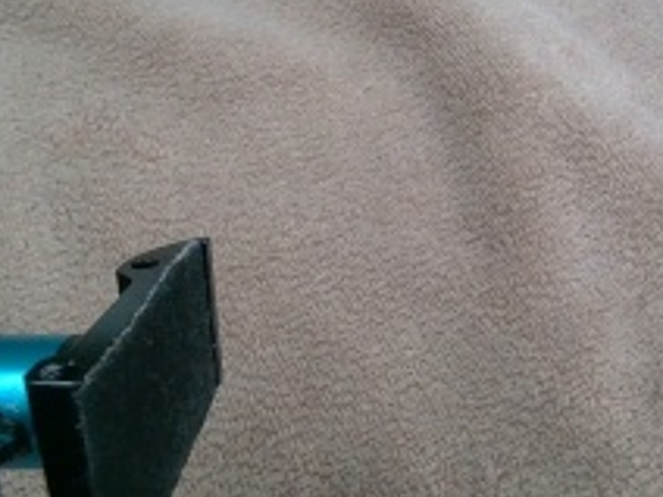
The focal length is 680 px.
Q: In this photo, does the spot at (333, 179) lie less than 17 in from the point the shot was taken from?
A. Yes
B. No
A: A
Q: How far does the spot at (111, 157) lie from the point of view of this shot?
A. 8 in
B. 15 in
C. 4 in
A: A
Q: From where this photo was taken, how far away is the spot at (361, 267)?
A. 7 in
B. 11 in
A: A
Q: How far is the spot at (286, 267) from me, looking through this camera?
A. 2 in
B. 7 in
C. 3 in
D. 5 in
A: B
